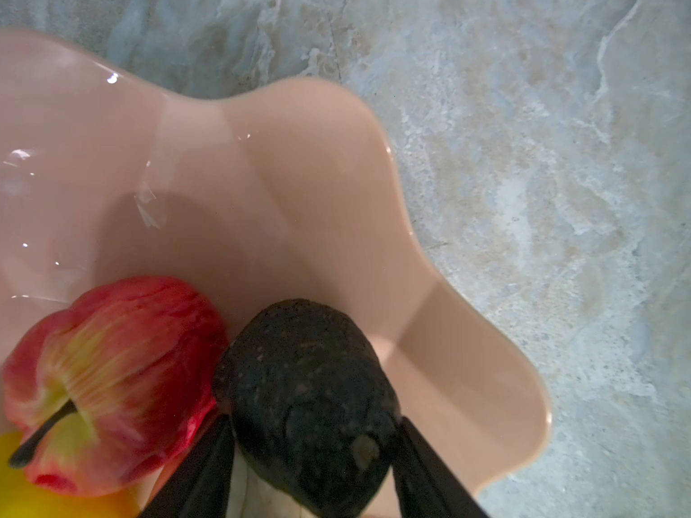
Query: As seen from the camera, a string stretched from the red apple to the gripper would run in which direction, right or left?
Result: right
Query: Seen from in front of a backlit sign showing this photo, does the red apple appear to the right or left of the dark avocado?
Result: left
